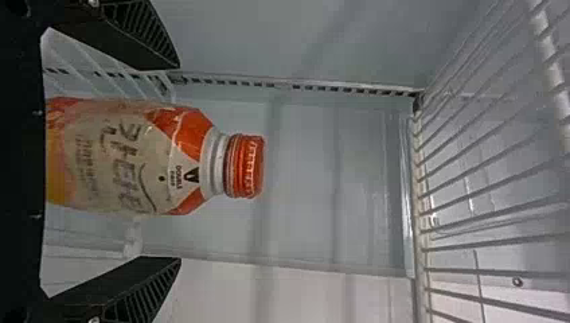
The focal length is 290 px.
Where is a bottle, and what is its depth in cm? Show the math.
Position in the image: (143, 159)
Edge pixels: (151, 213), (156, 103)
Span in the image = sqrt((156 - 151)^2 + (213 - 103)^2) = 110 px
Actual span ≈ 6.0 cm
Depth = focal length * actual span / span in the image = 290 * 6.0 / 110 = 15.8 cm
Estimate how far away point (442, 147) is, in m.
0.252
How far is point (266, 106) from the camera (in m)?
0.348
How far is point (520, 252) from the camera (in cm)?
29.5
